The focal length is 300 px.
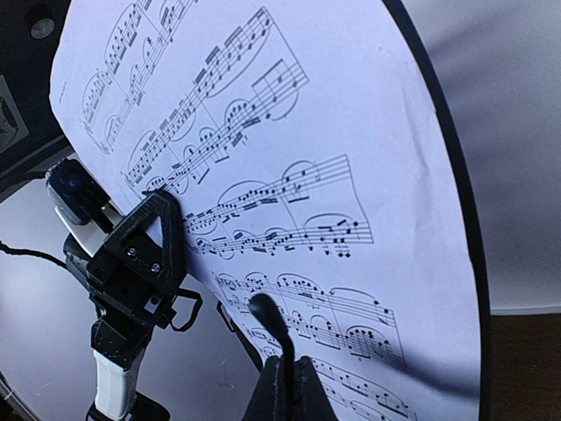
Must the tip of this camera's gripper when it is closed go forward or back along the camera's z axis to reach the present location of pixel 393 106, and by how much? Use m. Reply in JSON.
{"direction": "back", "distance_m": 0.033}

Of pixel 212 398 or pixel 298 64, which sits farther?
pixel 212 398

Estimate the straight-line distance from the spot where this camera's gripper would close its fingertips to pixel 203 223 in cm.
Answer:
9.0

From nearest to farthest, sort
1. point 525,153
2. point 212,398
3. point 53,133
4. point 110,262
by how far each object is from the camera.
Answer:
point 110,262, point 525,153, point 212,398, point 53,133

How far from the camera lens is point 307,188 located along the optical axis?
3.42 inches

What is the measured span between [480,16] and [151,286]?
0.596 m

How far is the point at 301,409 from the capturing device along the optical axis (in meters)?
0.062

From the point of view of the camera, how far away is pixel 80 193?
203 mm

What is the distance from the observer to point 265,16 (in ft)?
0.209

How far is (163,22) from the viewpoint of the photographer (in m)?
0.084

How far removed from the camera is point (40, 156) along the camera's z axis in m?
2.298

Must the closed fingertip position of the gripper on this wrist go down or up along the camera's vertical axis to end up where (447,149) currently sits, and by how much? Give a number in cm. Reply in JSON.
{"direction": "up", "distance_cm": 6.7}

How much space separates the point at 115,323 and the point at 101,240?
4.52 inches

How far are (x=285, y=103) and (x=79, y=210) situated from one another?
0.696 ft

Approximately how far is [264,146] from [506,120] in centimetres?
53.8

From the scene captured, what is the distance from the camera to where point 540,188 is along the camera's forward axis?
419 mm

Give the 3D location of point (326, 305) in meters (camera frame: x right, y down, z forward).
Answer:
(0.016, 0.037, 0.109)

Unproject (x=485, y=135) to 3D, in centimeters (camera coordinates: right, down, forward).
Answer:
(37.8, -13.8, 46.3)

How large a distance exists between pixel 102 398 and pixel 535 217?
835 mm

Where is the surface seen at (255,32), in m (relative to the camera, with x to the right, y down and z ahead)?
(-0.008, -0.046, 0.069)

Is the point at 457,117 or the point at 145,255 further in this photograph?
the point at 457,117

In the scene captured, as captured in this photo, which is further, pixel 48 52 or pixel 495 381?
pixel 48 52

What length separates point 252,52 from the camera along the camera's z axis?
7.3 cm

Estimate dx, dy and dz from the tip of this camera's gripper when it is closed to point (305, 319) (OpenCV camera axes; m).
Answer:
(0.008, -0.003, 0.039)

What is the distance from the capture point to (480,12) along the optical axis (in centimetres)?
34.7

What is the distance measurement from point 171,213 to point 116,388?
33.2 cm

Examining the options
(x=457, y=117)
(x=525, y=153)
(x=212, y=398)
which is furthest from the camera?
(x=212, y=398)
